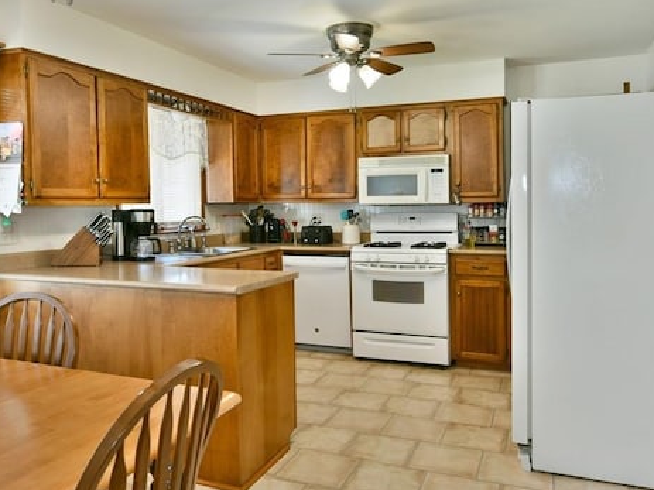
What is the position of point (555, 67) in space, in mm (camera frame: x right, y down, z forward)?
(1850, -1444, 4636)

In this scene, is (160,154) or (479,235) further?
(479,235)

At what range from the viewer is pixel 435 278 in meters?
4.30

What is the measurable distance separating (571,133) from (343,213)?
286cm

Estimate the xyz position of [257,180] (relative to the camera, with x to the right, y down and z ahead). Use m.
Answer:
(-0.64, -0.60, 5.16)

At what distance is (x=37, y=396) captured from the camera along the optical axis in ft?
4.80

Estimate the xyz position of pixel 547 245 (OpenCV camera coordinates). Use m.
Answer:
(1.00, 0.00, 2.61)

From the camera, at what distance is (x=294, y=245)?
16.9 feet

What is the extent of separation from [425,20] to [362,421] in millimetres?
2420

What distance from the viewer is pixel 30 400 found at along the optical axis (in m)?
1.43

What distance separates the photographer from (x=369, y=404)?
3.56 metres

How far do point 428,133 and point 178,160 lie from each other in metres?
2.06

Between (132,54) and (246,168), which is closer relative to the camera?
(132,54)

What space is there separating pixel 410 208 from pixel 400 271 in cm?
84

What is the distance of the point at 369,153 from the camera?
4839 mm

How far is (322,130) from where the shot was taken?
497cm

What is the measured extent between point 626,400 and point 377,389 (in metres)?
1.67

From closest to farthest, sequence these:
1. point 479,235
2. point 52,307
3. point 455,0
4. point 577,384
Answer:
point 52,307
point 577,384
point 455,0
point 479,235

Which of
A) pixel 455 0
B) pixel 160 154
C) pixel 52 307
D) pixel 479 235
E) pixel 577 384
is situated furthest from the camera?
pixel 479 235

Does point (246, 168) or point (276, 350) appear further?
point (246, 168)

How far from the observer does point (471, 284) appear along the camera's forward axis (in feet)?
14.1

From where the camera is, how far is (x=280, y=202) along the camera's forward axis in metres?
5.28

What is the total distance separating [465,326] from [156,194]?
255cm
